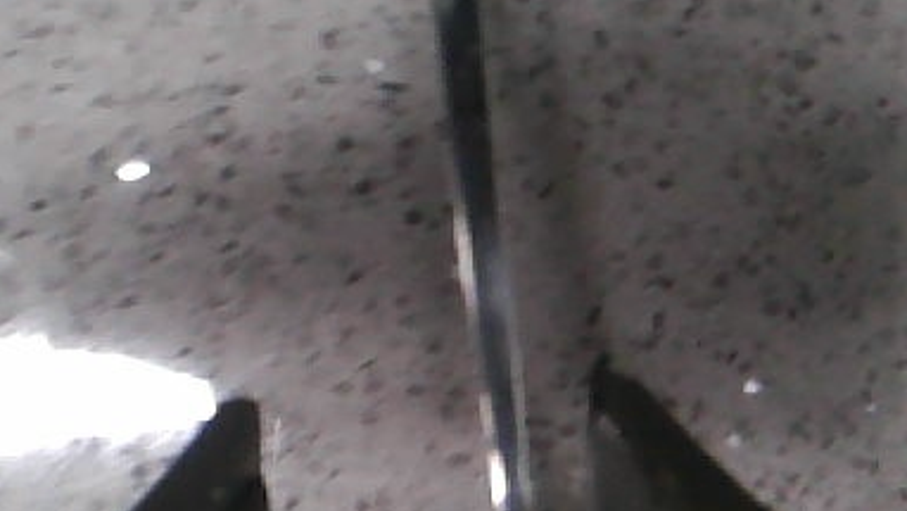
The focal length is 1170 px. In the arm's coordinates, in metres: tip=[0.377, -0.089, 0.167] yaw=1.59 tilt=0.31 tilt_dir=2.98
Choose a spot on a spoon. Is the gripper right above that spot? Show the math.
Spoon: at (464, 160)
Spot straight below the gripper: (411, 349)
Gap right in the image ≈ 0.009 m
Gap up in the image ≈ 0.028 m
Image right, in the arm's axes = (cos(yaw), sin(yaw)) = (cos(1.59), sin(1.59)) = (-0.019, 1.000)
Image up, in the arm's axes = (-sin(yaw), cos(yaw)) = (-1.000, -0.019)
Move = gap right × image right + gap up × image up = 0.009 × (-0.019, 1.000) + 0.028 × (-1.000, -0.019) = (-0.028, 0.008) m
New position = tip + move = (0.377, -0.089) + (-0.028, 0.008) = (0.349, -0.081) m
Distance to move = √((-0.028)² + 0.008²) = 0.029 m
Lined up (within 0.02 m)? 0.029 ≥ 0.02, so no
